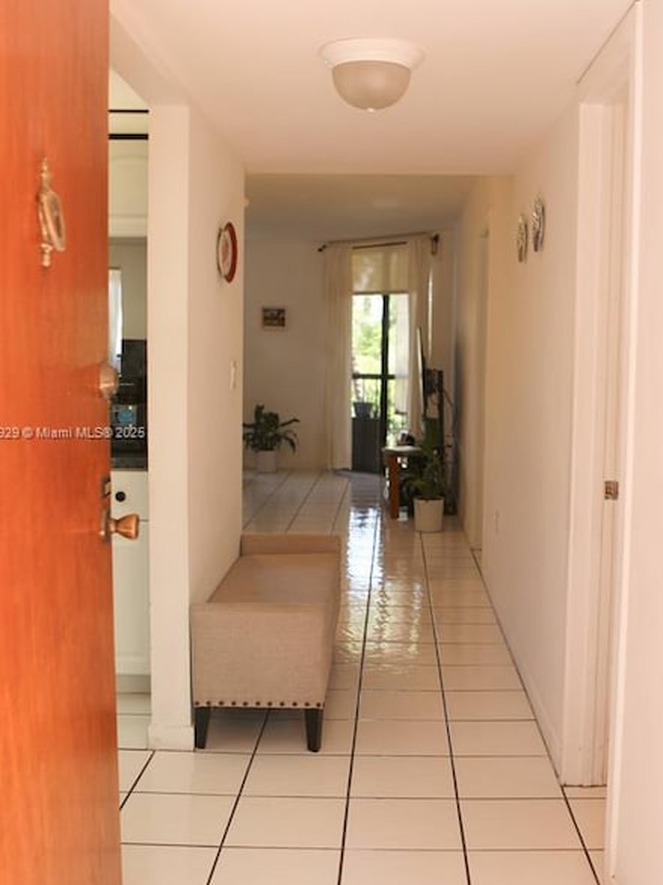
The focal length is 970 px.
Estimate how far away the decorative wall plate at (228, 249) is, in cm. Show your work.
Edges: (227, 221), (227, 284)
True size ~ 24.7 cm
Size in the image = 284 - 221 = 63 px
Distance = focal length * true size / size in the image = 970 * 24.7 / 63 = 380.3 cm
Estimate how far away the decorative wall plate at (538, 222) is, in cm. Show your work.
Edges: (539, 197), (537, 253)
True size ~ 21.5 cm
Size in the image = sqrt((539 - 537)**2 + (253 - 197)**2) = 56 px
Distance = focal length * true size / size in the image = 970 * 21.5 / 56 = 372.4 cm
